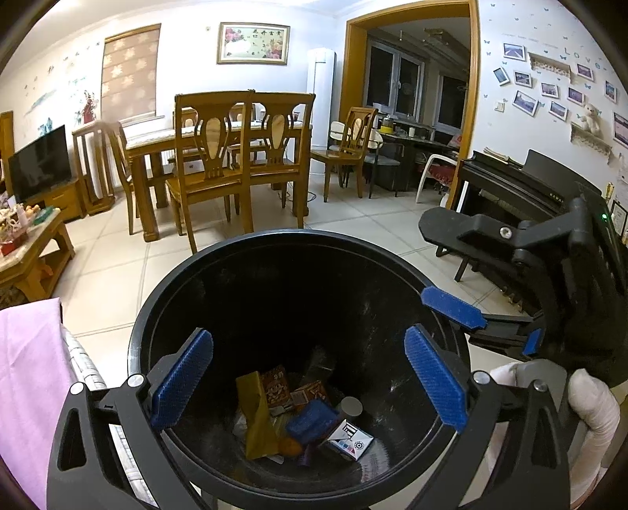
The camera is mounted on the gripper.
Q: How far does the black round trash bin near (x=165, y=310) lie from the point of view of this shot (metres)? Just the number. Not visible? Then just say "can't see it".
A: 0.21
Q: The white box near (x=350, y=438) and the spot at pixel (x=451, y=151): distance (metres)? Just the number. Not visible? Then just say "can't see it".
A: 4.71
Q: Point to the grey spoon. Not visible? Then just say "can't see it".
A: can't see it
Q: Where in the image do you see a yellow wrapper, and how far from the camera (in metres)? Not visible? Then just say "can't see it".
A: (x=256, y=419), 0.30 meters
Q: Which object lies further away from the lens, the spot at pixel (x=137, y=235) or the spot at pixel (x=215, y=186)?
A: spot at pixel (x=137, y=235)
